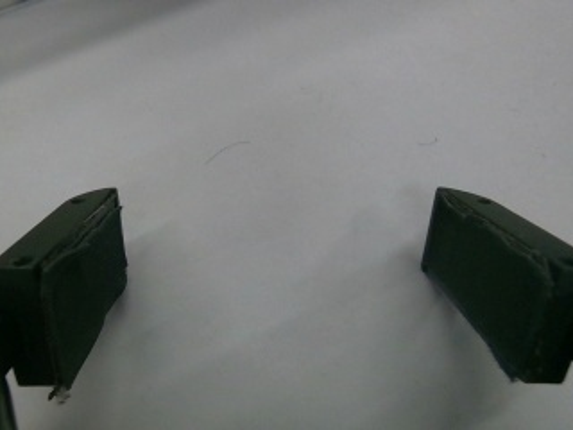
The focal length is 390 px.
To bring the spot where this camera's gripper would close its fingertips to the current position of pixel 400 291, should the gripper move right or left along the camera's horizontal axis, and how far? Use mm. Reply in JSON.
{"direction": "right", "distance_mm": 30}

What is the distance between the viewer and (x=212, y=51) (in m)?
0.139

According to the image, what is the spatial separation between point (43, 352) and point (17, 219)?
6.6 centimetres

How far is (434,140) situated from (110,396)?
117 mm

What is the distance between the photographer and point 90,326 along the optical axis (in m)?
0.070

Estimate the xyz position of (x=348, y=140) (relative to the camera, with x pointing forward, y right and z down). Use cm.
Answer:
(12.5, 1.9, -2.3)

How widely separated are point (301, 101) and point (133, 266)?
0.075 meters

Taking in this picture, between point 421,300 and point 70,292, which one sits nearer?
point 70,292

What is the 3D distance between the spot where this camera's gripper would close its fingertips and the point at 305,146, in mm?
27

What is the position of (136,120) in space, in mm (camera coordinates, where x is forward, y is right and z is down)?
(124, -49, -31)

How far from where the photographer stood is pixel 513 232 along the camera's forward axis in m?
0.071

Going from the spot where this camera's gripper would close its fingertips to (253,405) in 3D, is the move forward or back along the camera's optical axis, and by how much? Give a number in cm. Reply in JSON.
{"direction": "back", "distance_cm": 2.3}

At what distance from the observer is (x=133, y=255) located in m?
0.104

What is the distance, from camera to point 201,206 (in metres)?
0.111

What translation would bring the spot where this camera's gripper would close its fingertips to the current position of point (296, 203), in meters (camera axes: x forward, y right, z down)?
(0.002, 0.003, -0.005)

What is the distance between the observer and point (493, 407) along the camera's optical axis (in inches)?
3.67

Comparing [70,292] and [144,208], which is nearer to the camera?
[70,292]

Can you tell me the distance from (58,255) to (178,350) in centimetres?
4.3

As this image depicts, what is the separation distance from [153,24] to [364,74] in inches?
3.23

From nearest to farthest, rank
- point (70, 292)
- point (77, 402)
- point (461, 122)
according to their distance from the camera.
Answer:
1. point (70, 292)
2. point (77, 402)
3. point (461, 122)

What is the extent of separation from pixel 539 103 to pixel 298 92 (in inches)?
3.15

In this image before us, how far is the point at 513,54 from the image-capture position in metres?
0.146

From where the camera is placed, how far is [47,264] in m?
0.058

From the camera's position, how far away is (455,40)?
5.81 inches

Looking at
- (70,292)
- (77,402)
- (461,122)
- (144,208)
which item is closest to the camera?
(70,292)

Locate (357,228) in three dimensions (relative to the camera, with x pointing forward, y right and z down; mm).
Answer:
(111, 19, 4)

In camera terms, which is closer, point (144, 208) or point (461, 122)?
point (144, 208)
